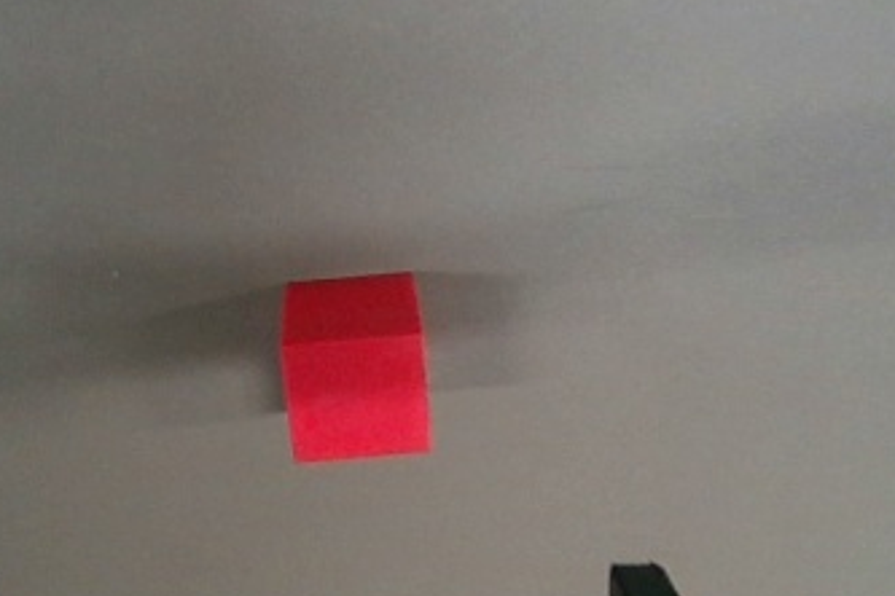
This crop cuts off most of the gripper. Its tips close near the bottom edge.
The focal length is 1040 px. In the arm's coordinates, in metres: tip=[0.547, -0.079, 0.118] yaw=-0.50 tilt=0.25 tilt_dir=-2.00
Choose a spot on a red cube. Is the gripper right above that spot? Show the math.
Red cube: pixel (358, 366)
Where the gripper would land: (319, 265)
Gap right in the image ≈ 0.010 m
Gap up in the image ≈ -0.012 m
Image right, in the arm's axes = (cos(yaw), sin(yaw)) = (cos(-0.50), sin(-0.50)) = (0.878, -0.479)
Image up, in the arm's axes = (-sin(yaw), cos(yaw)) = (0.479, 0.878)
Move = gap right × image right + gap up × image up = 0.010 × (0.878, -0.479) + (-0.012) × (0.479, 0.878) = (0.003, -0.015) m
Target = tip + move = (0.547, -0.079) + (0.003, -0.015) = (0.550, -0.094) m
Length of the move = √(0.003² + (-0.015)²) = 0.015 m
Lined up (within 0.02 m)? 0.015 < 0.02, so yes
